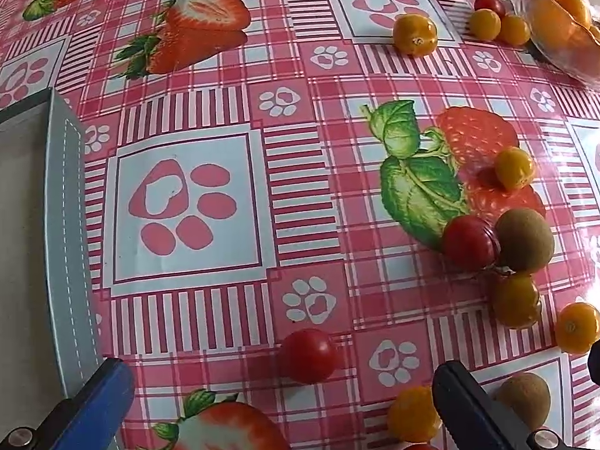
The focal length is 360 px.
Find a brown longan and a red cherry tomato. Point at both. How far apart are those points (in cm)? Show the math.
Brown longan: pixel (524, 393), depth ≈ 10.4 cm
Red cherry tomato: pixel (308, 355), depth ≈ 11.5 cm
Offset in the image plane ≈ 8.3 cm
Depth offset = 11.5 - 10.4 = 1.1 cm
Total distance = sqrt(offset in the image plane^2 + depth offset^2) = sqrt(8.3^2 + 1.1^2) = 8.4 cm
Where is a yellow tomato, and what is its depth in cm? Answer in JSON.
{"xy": [413, 414], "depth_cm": 11.1}
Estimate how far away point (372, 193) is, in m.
0.144
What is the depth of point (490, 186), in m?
0.143
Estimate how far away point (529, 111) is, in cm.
15.3
